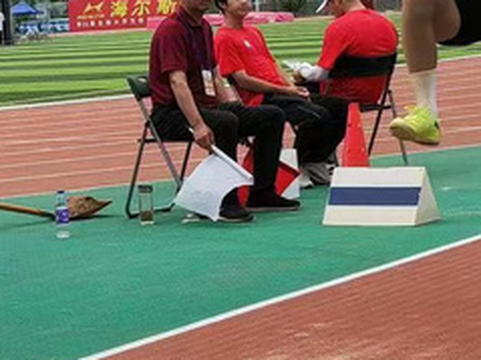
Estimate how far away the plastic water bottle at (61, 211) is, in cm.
944.5
